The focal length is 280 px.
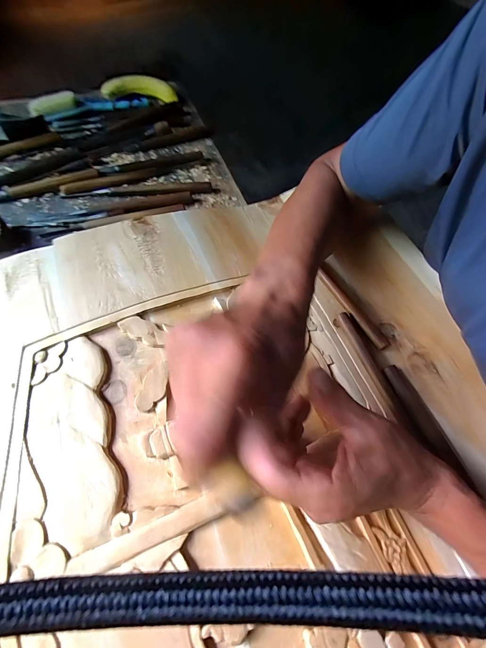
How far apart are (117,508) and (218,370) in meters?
0.184

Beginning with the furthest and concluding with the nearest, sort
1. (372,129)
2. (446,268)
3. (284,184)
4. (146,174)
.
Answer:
(284,184) > (146,174) > (446,268) > (372,129)

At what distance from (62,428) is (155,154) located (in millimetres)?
524

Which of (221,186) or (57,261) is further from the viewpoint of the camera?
(221,186)

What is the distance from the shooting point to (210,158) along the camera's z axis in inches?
21.82

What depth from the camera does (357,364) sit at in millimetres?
344

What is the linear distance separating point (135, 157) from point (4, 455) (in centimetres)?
53.1

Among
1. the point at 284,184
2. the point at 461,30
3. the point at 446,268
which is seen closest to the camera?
the point at 461,30

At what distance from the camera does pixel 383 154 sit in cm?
27.0

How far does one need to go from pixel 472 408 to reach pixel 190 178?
21.89 inches

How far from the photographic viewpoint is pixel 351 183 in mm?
311

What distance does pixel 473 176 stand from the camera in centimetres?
23.6

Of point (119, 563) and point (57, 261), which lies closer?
point (119, 563)

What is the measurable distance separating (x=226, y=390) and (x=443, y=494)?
193mm

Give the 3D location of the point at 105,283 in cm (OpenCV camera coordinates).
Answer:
(-16.0, -4.7, 32.4)

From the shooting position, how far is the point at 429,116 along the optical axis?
234 mm

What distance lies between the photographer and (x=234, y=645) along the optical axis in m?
0.201

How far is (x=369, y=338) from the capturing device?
35.8 cm

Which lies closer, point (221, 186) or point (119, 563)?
point (119, 563)

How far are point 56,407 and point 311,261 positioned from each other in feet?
0.894

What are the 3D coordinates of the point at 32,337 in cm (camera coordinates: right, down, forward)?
(-22.1, 1.4, 29.4)

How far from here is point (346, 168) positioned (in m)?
0.309

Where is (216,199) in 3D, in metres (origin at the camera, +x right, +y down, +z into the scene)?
(-0.047, -0.224, 0.502)
